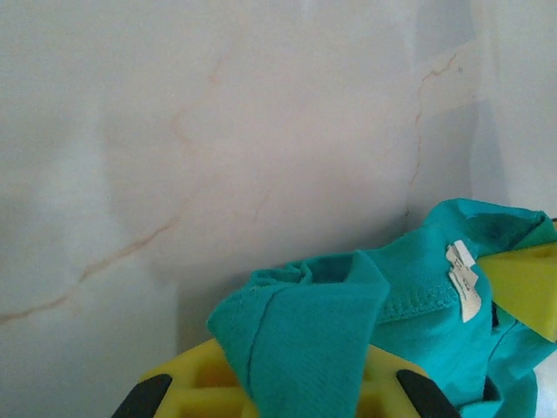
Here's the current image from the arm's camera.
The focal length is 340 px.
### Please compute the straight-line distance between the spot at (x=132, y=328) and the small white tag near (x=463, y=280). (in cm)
Between the spot at (x=132, y=328) and the small white tag near (x=463, y=280), the distance is 11.1 cm.

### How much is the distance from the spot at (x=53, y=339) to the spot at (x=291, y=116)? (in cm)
A string stretched from the spot at (x=53, y=339) to the spot at (x=291, y=116) would measure 9.8 cm.

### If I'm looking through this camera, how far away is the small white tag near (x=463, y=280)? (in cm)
Along the camera's viewing axis, the small white tag near (x=463, y=280) is 12.4 cm out.

